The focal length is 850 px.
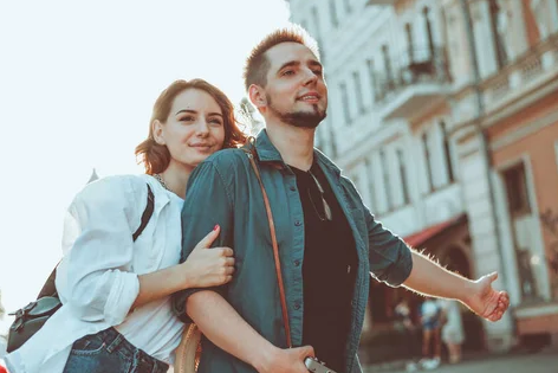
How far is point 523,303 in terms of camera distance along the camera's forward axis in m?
19.8

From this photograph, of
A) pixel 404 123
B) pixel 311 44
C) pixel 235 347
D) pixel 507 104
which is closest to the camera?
pixel 235 347

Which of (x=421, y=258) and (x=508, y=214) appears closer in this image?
(x=421, y=258)

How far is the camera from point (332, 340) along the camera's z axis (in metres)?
2.53

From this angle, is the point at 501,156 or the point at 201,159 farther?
the point at 501,156

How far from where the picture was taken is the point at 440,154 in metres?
24.3

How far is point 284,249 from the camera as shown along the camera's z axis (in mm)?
2470

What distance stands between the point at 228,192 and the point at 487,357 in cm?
1797

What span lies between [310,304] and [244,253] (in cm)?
24

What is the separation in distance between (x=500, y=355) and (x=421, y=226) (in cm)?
687

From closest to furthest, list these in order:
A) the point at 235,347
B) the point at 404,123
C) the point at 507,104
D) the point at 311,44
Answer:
the point at 235,347, the point at 311,44, the point at 507,104, the point at 404,123

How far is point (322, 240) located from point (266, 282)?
24 cm

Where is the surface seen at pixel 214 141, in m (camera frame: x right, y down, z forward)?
(-0.24, -0.17, 3.13)

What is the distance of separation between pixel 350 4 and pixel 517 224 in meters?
12.6

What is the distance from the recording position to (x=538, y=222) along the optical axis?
62.8 feet

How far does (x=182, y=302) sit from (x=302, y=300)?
0.35 metres

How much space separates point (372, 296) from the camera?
2950cm

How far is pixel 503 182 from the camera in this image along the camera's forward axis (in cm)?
2090

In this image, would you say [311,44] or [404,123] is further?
[404,123]

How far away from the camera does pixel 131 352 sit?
2.59 meters

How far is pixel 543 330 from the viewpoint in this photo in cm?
1895

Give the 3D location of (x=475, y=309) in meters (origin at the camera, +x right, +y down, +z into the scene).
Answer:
(0.76, 0.47, 3.24)

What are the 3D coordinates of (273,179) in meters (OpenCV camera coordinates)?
(-0.02, -0.02, 2.63)
